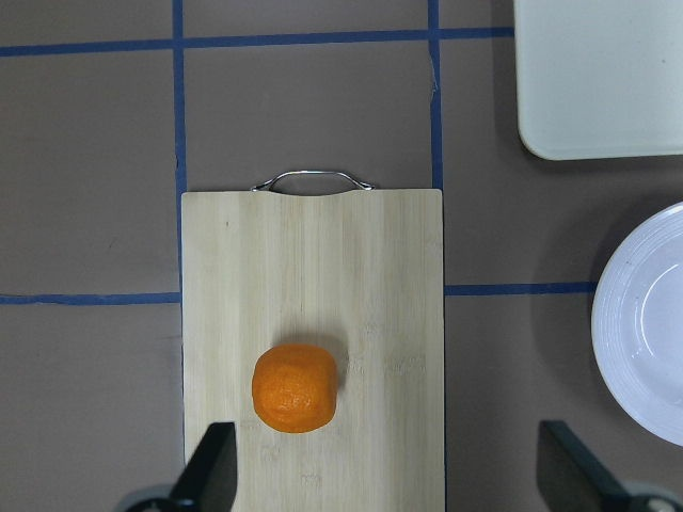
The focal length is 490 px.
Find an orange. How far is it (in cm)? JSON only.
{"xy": [295, 373], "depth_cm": 39.5}
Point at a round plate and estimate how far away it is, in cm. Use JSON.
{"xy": [638, 293], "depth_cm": 43.8}
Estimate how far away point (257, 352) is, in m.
0.459
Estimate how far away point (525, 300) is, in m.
0.461
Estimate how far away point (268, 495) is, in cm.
46.1
